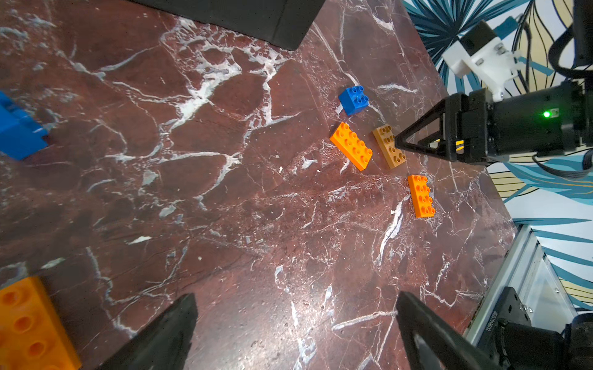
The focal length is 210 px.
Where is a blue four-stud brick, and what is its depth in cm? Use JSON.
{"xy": [353, 98], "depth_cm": 30.2}
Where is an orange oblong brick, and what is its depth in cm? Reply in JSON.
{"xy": [344, 139], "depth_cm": 28.7}
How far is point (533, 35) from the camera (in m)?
0.407
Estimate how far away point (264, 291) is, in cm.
19.9
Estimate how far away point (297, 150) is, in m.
0.259
